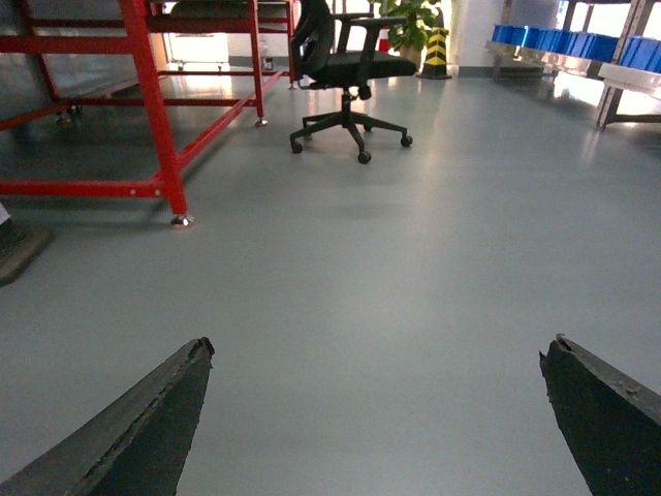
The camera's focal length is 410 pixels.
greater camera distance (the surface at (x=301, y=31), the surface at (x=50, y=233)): The surface at (x=301, y=31).
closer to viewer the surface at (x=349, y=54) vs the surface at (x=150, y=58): The surface at (x=150, y=58).
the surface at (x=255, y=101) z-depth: 2.51 meters.
